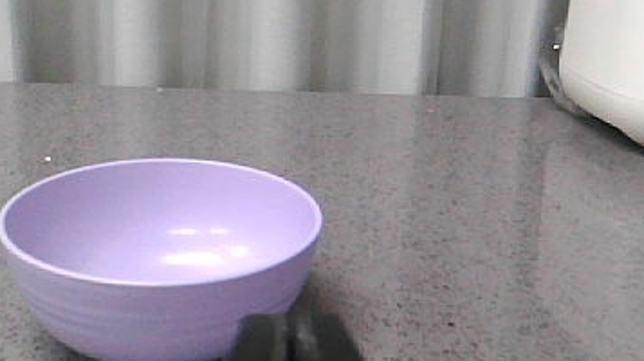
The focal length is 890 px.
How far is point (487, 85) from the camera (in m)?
0.86
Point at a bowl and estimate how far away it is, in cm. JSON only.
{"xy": [141, 260], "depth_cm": 42.2}
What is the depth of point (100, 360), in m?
0.37
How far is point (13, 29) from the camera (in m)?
0.79
